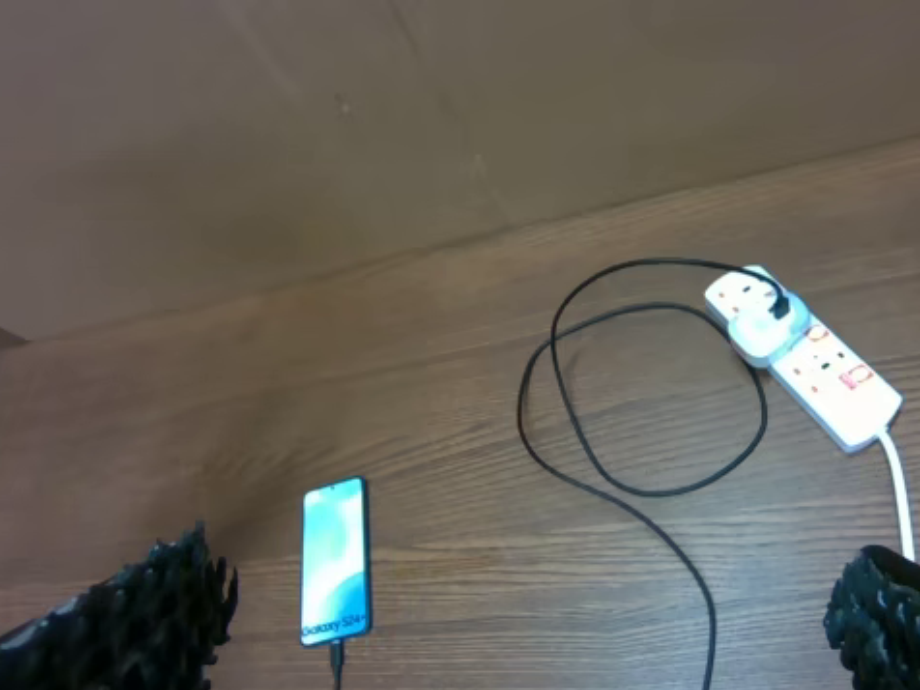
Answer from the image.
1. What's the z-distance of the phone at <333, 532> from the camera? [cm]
It's 65.4 centimetres away.
